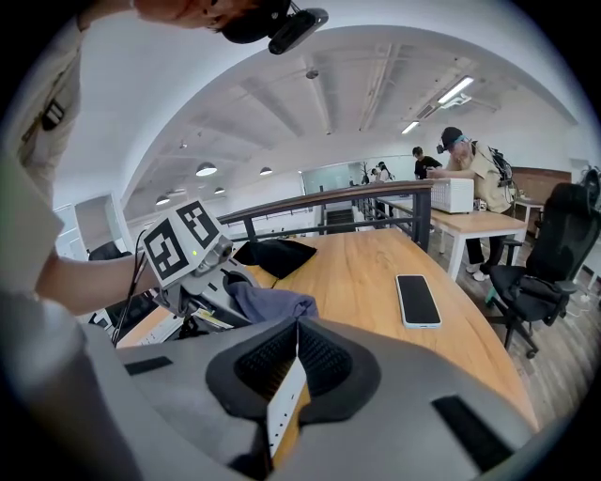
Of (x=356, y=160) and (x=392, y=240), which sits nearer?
(x=392, y=240)

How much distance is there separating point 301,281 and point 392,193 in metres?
0.747

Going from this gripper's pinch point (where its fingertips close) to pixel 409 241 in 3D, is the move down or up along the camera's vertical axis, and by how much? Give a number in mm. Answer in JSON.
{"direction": "up", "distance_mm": 72}

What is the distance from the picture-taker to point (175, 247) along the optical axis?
111 mm

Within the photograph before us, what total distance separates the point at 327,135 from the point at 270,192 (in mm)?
3240

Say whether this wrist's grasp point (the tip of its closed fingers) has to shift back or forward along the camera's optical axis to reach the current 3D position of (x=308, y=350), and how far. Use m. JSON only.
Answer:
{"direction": "back", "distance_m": 0.025}

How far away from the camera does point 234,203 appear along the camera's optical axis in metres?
6.236

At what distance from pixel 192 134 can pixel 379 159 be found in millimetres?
6170

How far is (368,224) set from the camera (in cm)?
84.0

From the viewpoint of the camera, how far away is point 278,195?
19.285ft

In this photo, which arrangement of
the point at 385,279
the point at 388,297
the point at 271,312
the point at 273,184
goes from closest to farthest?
the point at 271,312
the point at 388,297
the point at 385,279
the point at 273,184

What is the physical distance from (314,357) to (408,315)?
0.256 metres

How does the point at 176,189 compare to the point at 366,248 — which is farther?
the point at 176,189

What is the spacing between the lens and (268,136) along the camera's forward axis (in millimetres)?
4227

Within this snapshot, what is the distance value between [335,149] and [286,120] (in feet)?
7.114

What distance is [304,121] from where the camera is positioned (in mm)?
3835

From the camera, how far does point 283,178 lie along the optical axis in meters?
5.616

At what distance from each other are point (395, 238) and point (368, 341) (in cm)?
65.1

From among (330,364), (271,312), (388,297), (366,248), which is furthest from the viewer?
(366,248)

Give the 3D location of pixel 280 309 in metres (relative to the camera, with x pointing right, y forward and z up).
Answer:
(-0.023, 0.149, -0.070)

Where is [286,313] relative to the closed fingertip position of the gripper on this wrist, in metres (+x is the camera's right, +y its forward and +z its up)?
(-0.009, 0.039, -0.020)

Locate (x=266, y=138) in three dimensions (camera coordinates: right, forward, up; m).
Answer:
(-1.268, 4.326, 3.917)

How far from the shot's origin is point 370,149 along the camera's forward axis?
4551 millimetres

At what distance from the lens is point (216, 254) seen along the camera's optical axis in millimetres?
170

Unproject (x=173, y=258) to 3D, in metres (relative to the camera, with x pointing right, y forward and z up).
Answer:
(-0.124, 0.109, -0.012)

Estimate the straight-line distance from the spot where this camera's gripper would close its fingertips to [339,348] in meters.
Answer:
0.054
